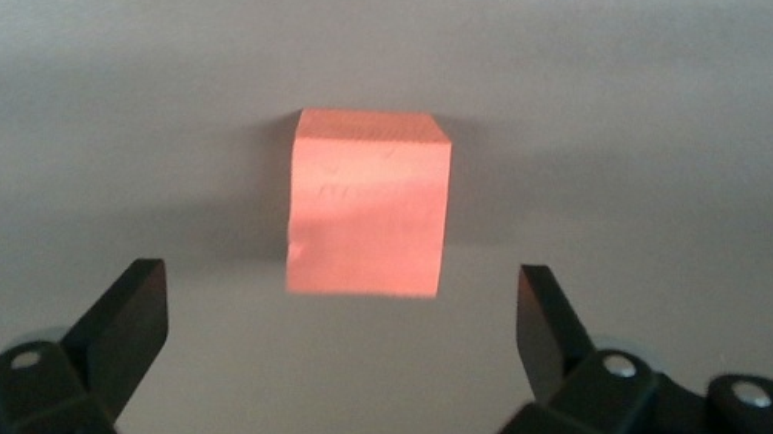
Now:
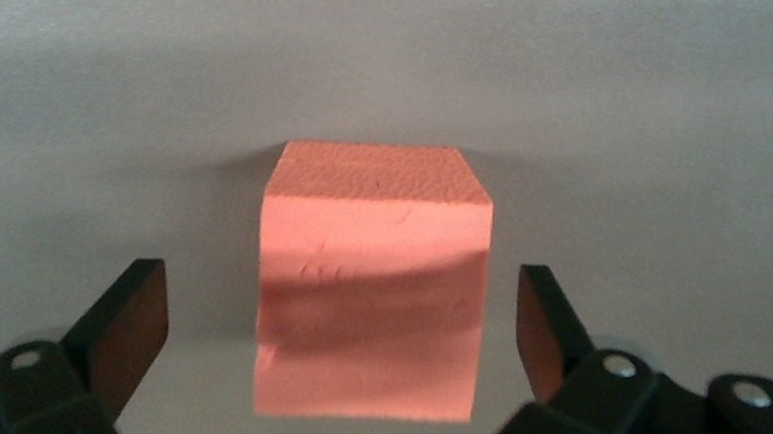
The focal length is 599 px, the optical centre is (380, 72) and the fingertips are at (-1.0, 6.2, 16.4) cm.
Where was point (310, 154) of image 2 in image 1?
[321, 116]
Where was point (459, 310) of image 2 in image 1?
[429, 216]
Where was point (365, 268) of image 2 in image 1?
[364, 187]
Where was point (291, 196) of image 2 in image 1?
[313, 139]
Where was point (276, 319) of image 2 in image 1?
[302, 224]
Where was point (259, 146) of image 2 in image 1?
[279, 113]
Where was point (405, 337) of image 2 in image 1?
[392, 236]
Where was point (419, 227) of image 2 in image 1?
[401, 159]
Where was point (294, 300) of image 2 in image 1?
[315, 211]
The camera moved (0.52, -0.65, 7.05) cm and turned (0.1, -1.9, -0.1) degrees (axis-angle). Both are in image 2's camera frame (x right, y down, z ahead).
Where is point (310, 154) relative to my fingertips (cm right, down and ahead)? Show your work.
Match in image 1: (321, 116)
Lens distortion: small
With the camera's turn undone = (321, 116) rotated by (-0.1, 1.9, 0.1) degrees = (341, 117)
Shift in y = 117 − 154 = -37 px
Pixels from centre = 117 − 72 = 45 px
Depth = (focal length × move down − pixels from centre × move ahead) / shift = (599 × (-0.65) − 45 × 7.05) / (-37) = (-389.35 − 317.25) / (-37) = -706.6 / (-37) = 19.1 cm
Right of the camera = (x − centre x) × depth / focal length = (310 − 380) × 19.1 / 599 = -2.2 cm
Down from the camera = (y − centre y) × depth / focal length = (154 − 72) × 19.1 / 599 = 2.6 cm
Offset = (right, down, depth) − fingertips = (-2.2, 2.6, 19.1) − (-1.0, 6.2, 16.4) = (-1.2, -3.6, 2.7) cm
Between the fingers? no
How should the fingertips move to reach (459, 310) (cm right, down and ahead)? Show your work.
Match in image 1: (429, 216)
Lens distortion: small
With the camera's turn undone = (429, 216) rotated by (-0.1, 1.9, 0.1) degrees = (449, 218)
Shift in y = 218 − 310 = -92 px
Pixels from centre = 218 − 72 = 146 px
Depth = (focal length × move down − pixels from centre × move ahead) / shift = (599 × (-0.65) − 146 × 7.05) / (-92) = (-389.35 − 1029.3) / (-92) = -1418.65 / (-92) = 15.4 cm
Right of the camera = (x − centre x) × depth / focal length = (459 − 380) × 15.4 / 599 = 2.0 cm
Down from the camera = (y − centre y) × depth / focal length = (310 − 72) × 15.4 / 599 = 6.1 cm
Offset = (right, down, depth) − fingertips = (2.0, 6.1, 15.4) − (-1.0, 6.2, 16.4) = (3.0, -0.1, -1.0) cm
Between the fingers? maybe
